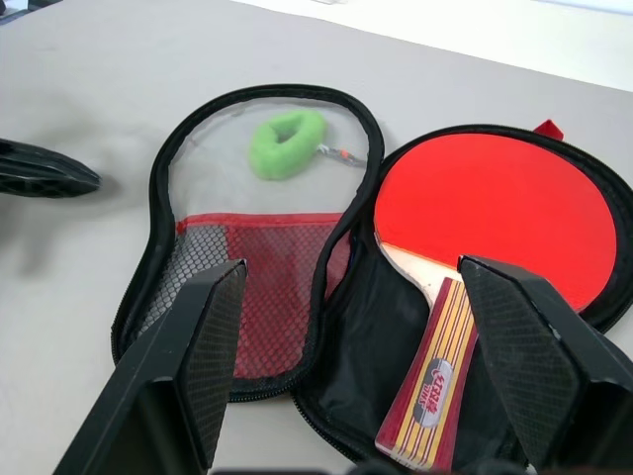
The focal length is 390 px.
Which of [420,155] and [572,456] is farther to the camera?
[420,155]

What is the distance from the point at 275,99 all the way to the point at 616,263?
28.6cm

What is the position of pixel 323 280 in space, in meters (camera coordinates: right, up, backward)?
(0.007, -0.025, -0.225)

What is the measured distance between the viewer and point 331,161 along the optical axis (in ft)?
0.991

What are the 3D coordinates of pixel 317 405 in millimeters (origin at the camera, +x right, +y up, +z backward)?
(3, -80, -185)

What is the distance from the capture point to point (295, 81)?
14.81 inches

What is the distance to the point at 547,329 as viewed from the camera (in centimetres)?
6.8

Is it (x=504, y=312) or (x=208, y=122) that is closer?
(x=504, y=312)

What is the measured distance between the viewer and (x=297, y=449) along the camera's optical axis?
0.615 ft

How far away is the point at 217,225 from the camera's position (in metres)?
0.263

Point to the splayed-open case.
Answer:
[251,288]

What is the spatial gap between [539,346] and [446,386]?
4.72 inches

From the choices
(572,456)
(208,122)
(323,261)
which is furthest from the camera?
(208,122)

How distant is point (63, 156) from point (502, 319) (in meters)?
0.319

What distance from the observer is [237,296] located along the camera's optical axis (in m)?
0.097

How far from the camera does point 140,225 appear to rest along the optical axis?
28.5 centimetres

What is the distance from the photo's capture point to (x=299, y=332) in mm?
208

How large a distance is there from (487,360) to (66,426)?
218 millimetres
